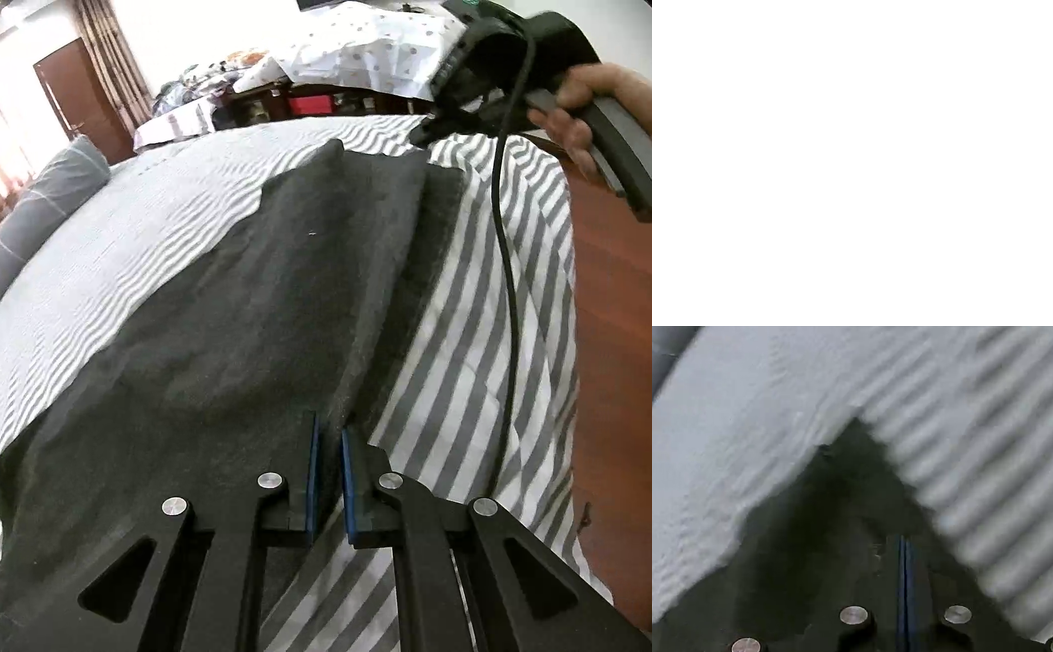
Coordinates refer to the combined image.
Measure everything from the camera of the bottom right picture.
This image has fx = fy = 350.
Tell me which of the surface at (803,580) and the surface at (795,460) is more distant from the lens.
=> the surface at (795,460)
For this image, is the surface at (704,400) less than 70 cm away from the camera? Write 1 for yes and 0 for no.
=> 1
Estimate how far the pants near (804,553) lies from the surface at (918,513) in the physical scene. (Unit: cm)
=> 7.8 cm
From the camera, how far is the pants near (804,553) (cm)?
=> 20.4 cm
